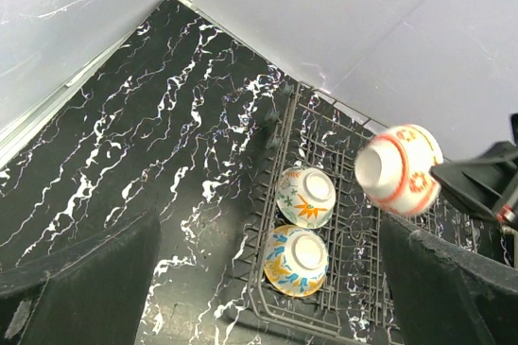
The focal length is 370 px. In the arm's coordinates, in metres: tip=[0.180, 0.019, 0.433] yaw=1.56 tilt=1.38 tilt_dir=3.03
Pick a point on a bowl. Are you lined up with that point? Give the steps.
Bowl: pixel (295, 265)
Spot straight below the gripper: (122, 320)
Error right in the image ≈ 0.228 m
Error up in the image ≈ 0.087 m
Image right, in the arm's axes = (cos(yaw), sin(yaw)) = (cos(1.56), sin(1.56)) = (0.011, 1.000)
Image up, in the arm's axes = (-sin(yaw), cos(yaw)) = (-1.000, 0.011)
Move = error right * image right + error up * image up = 0.228 * (0.011, 1.000) + 0.087 * (-1.000, 0.011) = (-0.084, 0.229) m
New position = tip + move = (0.180, 0.019) + (-0.084, 0.229) = (0.096, 0.248) m
Distance to move = sqrt((-0.084)^2 + 0.229^2) = 0.244 m
Lined up (within 0.02 m)? 0.244 >= 0.02, so no
